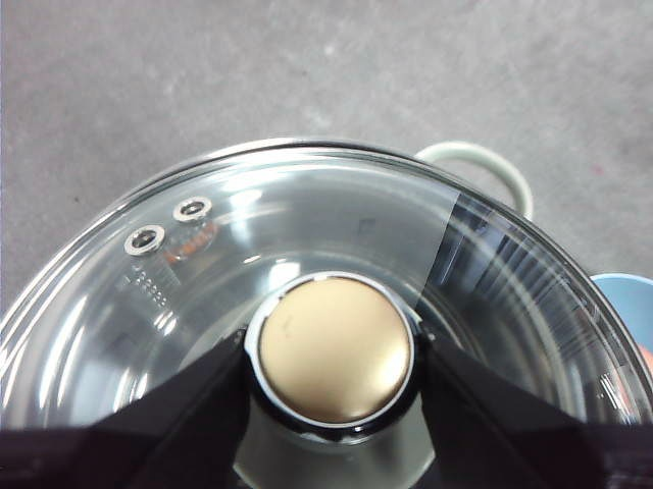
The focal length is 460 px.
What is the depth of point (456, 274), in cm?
19.4
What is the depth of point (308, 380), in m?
0.10
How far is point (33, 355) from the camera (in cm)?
15.9
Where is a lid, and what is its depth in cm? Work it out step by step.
Location: (176, 269)
Opposite edges: (29, 285), (588, 280)
Size in pixels = √((588 - 29)² + (285 - 280)²) = 559 px
Real size ≈ 20.2 cm
Depth = focal length · real size / size in pixels = 460 · 20.2 / 559 = 16.6 cm
